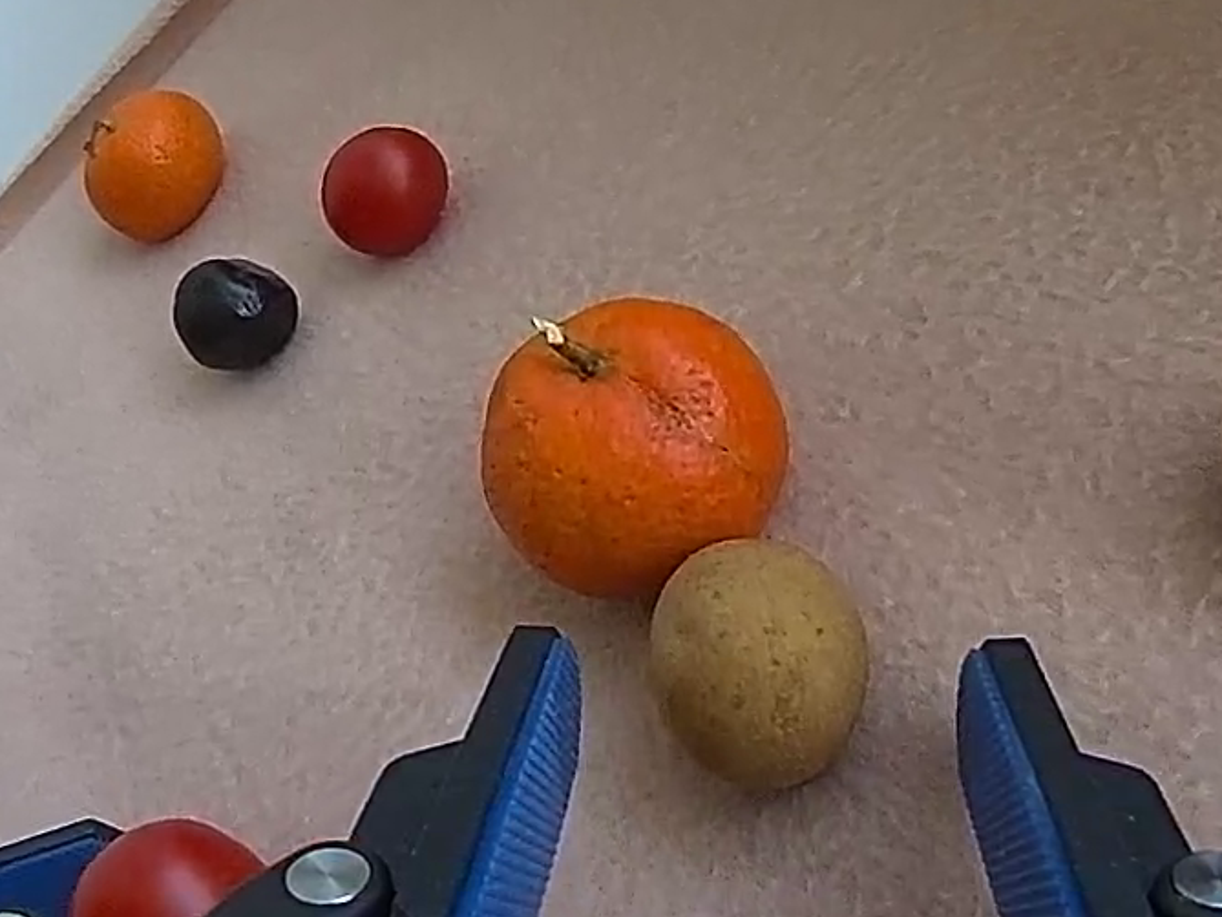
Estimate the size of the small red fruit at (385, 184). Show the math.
Physical size ≈ 2.5 cm
Edge pixels: (385, 126), (385, 256)
Apparent size = 256 - 126 = 130 px
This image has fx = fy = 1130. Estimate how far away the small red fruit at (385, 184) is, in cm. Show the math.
Depth = focal length × physical size / apparent size = 1130 × 2.5 / 130 = 21.7 cm
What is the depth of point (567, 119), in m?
0.215
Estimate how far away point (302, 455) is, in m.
0.190
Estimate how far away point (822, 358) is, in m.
0.166
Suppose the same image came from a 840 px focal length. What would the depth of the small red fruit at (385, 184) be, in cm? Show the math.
Depth = focal length × physical size / apparent size = 840 × 2.5 / 130 = 16.2 cm
